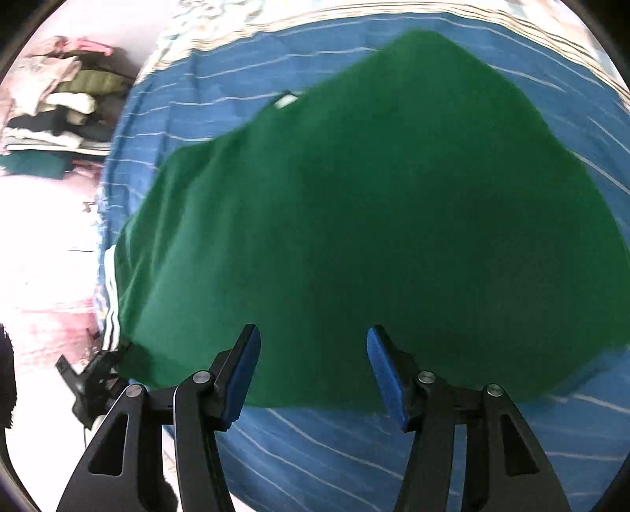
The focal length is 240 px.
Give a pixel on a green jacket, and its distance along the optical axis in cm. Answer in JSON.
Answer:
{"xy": [373, 219], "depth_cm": 13.6}

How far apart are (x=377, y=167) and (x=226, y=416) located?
14.5cm

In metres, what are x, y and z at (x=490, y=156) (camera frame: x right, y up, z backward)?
(0.109, 0.069, -0.111)

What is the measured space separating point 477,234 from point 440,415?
10.7cm

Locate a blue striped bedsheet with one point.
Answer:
(315,452)

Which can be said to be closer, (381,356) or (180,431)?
(180,431)

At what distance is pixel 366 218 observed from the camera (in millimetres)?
137

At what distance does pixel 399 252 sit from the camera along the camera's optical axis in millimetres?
133

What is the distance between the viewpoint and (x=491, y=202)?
0.11m

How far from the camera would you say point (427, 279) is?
0.13 m

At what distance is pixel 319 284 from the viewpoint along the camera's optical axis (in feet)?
0.47

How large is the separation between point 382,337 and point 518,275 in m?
0.10

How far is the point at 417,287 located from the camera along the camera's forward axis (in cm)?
13.0

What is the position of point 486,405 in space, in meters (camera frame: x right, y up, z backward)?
(0.053, -0.043, -0.052)

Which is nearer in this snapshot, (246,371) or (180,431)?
(180,431)

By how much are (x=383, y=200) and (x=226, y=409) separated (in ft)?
0.42

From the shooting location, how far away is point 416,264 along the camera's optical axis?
130mm

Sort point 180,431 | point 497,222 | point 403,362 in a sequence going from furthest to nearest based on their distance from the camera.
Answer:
point 497,222 → point 403,362 → point 180,431

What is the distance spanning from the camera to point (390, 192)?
133 millimetres
